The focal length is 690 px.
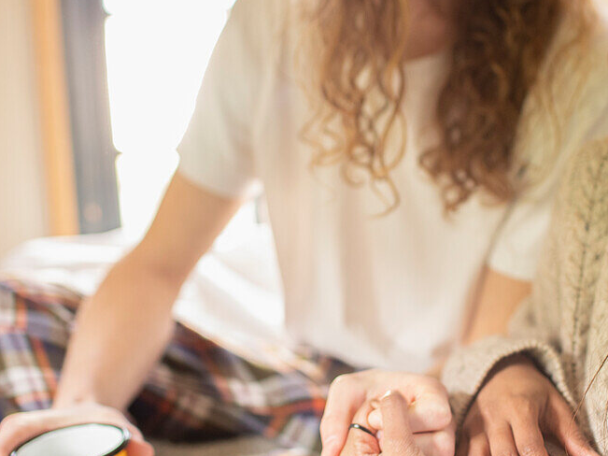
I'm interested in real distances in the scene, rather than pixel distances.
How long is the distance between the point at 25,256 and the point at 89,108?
29 centimetres

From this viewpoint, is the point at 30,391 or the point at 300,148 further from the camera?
the point at 300,148

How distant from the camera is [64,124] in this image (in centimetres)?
85

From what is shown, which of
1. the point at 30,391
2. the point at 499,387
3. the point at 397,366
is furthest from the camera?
the point at 397,366

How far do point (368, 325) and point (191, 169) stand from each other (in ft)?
0.96

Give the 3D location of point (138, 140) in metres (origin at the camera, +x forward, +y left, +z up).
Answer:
(0.79, 0.18, 0.10)

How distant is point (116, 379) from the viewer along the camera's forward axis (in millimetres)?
721

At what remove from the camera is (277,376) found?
0.84 meters

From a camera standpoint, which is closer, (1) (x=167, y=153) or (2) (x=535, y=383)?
(2) (x=535, y=383)

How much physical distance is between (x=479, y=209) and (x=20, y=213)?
1.87 feet

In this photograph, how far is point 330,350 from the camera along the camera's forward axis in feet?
2.95

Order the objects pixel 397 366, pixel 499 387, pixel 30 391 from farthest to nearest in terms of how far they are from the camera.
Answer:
pixel 397 366
pixel 30 391
pixel 499 387

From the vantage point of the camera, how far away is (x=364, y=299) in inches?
35.0

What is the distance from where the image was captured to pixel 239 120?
871 mm

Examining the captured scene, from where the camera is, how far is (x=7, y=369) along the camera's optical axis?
76 cm

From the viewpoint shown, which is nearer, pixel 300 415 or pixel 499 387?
pixel 499 387

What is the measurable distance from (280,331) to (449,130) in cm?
40

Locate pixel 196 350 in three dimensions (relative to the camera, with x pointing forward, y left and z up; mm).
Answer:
(866, 132, -153)

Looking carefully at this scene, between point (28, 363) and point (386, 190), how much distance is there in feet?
1.47

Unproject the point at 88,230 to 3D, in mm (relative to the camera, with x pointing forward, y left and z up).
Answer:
(985, 295, -4)

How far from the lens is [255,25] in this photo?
2.84 ft

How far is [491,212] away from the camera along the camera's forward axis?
824 mm

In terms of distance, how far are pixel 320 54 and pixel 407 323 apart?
35 cm
